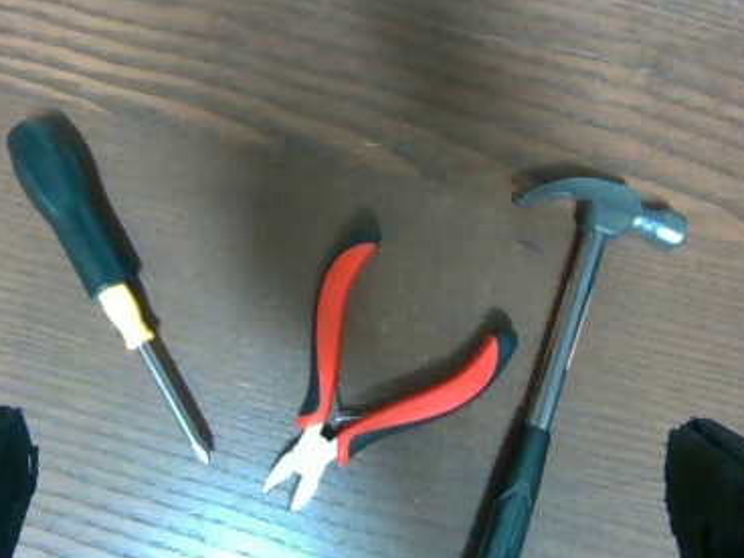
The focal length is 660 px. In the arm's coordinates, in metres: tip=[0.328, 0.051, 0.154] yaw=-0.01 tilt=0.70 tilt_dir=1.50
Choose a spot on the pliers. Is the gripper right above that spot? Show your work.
Pliers: at (330, 439)
Going straight down, the gripper lands at: (328, 406)
Gap right in the image ≈ 0.001 m
Gap up in the image ≈ -0.012 m
Image right, in the arm's axes = (cos(yaw), sin(yaw)) = (cos(-0.01), sin(-0.01)) = (1.000, -0.010)
Image up, in the arm's axes = (-sin(yaw), cos(yaw)) = (0.010, 1.000)
Move = gap right × image right + gap up × image up = 0.001 × (1.000, -0.010) + (-0.012) × (0.010, 1.000) = (0.001, -0.012) m
Target = tip + move = (0.328, 0.051) + (0.001, -0.012) = (0.329, 0.039) m
Distance to move = √(0.001² + (-0.012)²) = 0.012 m
Lined up (within 0.02 m)? 0.012 < 0.02, so yes
